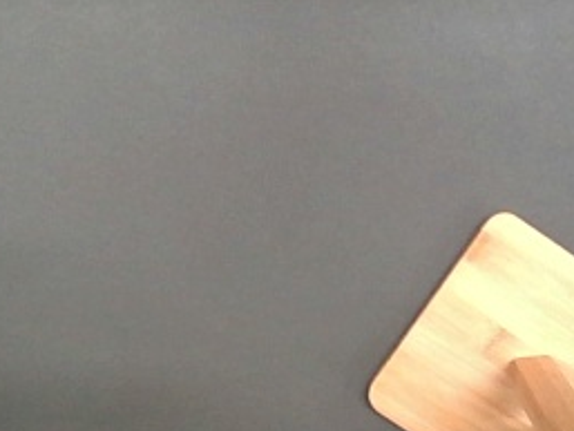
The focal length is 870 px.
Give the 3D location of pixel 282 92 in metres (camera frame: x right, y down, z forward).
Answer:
(-0.003, -0.082, 0.589)

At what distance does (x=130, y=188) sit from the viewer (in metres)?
0.602

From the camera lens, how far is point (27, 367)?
0.618m

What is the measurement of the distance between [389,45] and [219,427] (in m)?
0.289

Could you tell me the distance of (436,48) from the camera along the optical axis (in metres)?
0.577

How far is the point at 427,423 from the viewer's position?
0.585 metres

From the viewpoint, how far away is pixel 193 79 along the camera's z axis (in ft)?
1.946

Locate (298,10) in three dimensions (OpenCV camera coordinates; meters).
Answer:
(0.007, -0.136, 0.584)

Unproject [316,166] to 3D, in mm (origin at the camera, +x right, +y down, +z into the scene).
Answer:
(20, -33, 590)

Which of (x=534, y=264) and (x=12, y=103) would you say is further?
(x=12, y=103)

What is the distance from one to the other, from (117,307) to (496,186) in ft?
0.903

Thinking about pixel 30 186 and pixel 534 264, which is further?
pixel 30 186

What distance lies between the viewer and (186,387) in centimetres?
60.9

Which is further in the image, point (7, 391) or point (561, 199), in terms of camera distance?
point (7, 391)

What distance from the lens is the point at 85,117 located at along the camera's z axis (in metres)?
0.601

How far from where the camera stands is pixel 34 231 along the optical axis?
611mm

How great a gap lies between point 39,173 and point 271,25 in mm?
190

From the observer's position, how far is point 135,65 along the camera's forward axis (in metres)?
0.596

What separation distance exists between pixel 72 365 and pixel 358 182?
0.241 m
